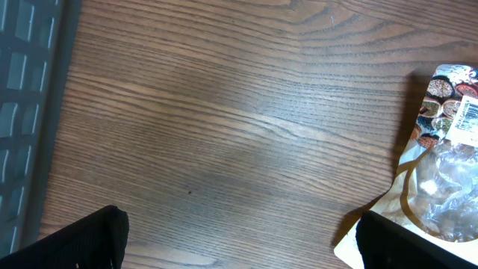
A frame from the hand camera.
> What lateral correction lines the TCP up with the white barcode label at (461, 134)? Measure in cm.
right 18.9 cm
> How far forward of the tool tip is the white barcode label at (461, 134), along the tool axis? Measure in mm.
114 mm
